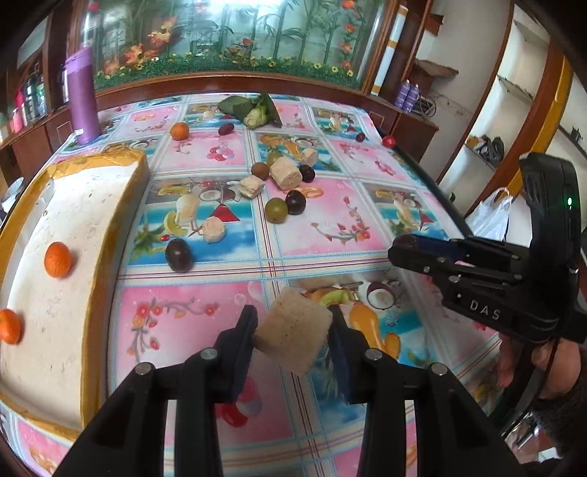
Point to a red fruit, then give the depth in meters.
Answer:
[389, 141], 0.440 meters

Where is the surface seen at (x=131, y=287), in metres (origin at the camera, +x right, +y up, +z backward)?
(-0.133, -0.029, -0.154)

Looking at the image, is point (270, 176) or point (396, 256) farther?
point (270, 176)

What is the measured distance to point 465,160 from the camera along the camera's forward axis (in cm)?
93.9

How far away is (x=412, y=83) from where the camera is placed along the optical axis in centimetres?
97.9

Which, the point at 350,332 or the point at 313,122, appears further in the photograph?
the point at 313,122

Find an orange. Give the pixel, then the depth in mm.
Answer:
[179,131], 294 mm

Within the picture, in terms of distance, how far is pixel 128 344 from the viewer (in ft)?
0.41

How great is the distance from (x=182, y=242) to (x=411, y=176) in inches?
16.46

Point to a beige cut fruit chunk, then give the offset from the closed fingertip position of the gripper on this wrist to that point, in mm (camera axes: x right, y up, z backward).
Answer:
[291, 335], offset (1, -3, 33)

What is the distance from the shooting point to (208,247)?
0.20 m

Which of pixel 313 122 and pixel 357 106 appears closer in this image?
pixel 313 122

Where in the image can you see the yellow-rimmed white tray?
(95, 220)

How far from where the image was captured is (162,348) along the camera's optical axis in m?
0.13

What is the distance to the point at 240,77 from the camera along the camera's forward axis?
2.967 ft

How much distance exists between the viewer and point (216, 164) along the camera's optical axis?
274 mm

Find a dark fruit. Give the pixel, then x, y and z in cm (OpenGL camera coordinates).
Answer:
(178, 255), at (-8.7, -0.2, -16.2)

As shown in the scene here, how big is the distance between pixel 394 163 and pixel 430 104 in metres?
1.33

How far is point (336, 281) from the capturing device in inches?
7.86

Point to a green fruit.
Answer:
(276, 210)

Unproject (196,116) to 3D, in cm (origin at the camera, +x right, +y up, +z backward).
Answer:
(-19.6, 28.6, -38.0)

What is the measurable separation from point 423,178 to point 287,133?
0.29 m

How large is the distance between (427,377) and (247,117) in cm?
43.1
